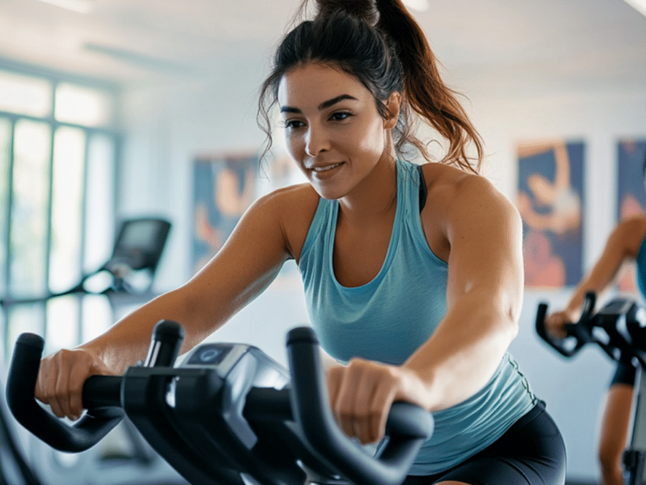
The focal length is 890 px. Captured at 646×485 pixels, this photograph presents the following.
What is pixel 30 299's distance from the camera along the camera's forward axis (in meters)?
4.60

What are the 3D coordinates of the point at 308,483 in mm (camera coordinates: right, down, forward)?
(-19, 305, 1128)

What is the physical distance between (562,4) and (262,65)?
2216 mm

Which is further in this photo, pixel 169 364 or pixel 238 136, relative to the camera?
pixel 238 136

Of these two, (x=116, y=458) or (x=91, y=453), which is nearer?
(x=91, y=453)

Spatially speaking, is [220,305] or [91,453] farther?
[91,453]

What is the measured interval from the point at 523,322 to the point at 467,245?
466cm

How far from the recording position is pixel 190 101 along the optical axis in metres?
6.86

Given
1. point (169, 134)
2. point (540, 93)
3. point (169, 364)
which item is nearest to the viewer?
point (169, 364)

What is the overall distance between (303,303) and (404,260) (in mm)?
5131

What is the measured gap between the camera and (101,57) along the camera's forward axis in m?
6.11

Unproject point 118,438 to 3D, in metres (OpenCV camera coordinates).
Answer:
(-1.49, 1.42, 6.40)

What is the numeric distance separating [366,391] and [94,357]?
1.33 feet

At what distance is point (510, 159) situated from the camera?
587 cm

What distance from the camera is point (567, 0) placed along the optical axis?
451 centimetres

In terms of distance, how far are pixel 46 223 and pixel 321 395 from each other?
6236 millimetres

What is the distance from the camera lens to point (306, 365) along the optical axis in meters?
0.73

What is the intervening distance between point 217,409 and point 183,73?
597 cm

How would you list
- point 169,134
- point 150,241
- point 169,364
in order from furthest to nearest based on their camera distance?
point 169,134 → point 150,241 → point 169,364

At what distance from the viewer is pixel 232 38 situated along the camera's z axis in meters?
5.50

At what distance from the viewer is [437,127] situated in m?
1.43

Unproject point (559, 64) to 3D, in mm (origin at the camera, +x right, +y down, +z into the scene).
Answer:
(1471, -1107, 5661)

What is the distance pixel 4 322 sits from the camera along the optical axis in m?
6.26
